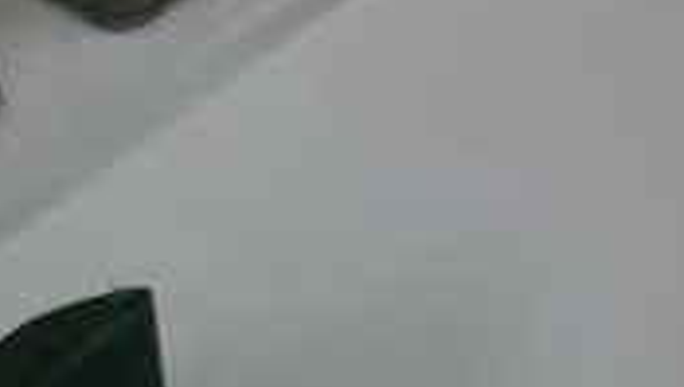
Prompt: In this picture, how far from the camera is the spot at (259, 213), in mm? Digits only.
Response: 185

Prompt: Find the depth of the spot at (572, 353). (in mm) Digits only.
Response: 157

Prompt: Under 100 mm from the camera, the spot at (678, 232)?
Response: Nope

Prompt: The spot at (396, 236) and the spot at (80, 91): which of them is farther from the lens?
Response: spot at (80, 91)

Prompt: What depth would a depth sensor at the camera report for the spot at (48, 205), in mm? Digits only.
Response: 188

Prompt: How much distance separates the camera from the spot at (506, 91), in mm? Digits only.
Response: 213

